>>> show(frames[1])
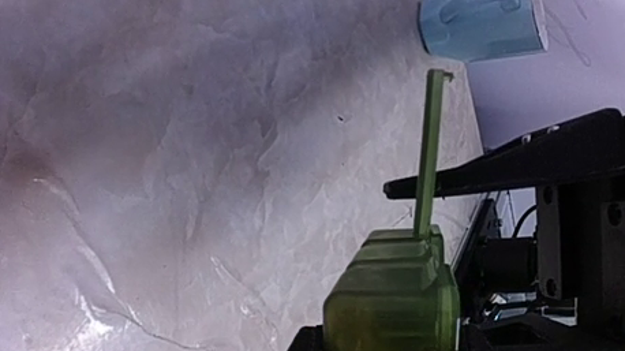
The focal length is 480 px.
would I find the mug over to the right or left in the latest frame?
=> right
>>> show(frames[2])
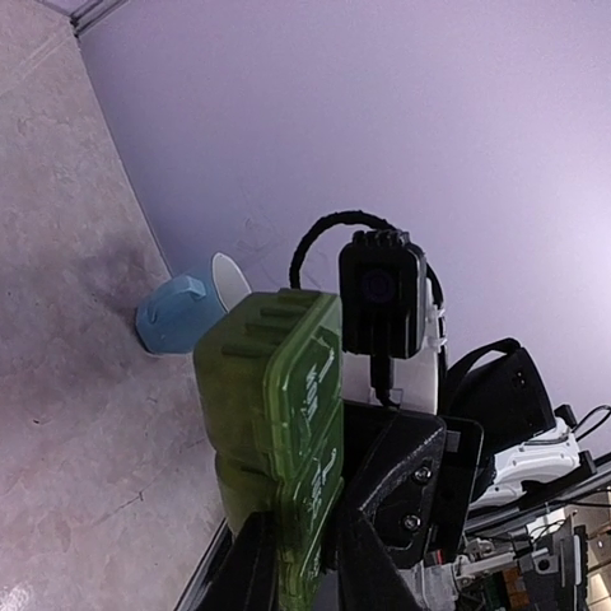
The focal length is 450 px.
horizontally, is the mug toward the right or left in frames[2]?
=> left
